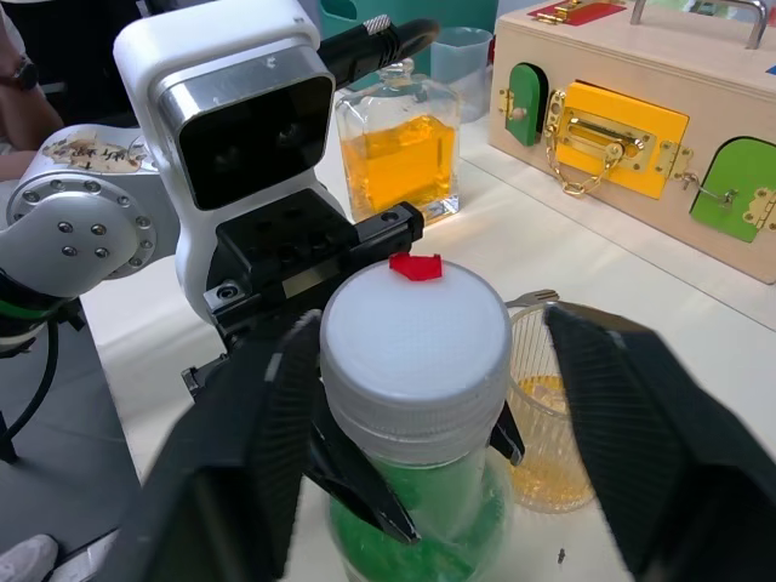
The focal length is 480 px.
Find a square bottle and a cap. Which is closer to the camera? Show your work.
Square bottle: pixel (399, 148), depth: about 38.1 cm
Cap: pixel (415, 336), depth: about 9.6 cm
Compare the depths: 9.6 < 38.1
Closer: cap
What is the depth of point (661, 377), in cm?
6.9
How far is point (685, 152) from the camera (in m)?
0.358
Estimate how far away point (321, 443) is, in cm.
11.7
